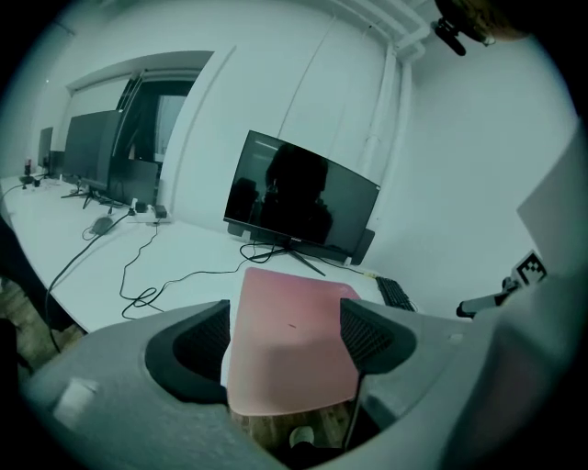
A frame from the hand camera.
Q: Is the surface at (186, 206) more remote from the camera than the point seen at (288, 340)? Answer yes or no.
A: Yes
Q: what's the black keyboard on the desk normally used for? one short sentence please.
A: it's normally used for typing into a computer.
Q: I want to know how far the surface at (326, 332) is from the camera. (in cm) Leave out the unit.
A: 29.6
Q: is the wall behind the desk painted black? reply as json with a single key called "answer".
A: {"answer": "no"}
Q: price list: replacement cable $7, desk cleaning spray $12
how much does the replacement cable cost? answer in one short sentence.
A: the replacement cable costs $7.
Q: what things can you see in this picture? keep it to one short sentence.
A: there are some screens, a keyboard, a mouse, black cables and a flat pink object around a white desk, with pipes on the wall.
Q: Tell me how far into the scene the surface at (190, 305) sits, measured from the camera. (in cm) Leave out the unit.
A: 24.4
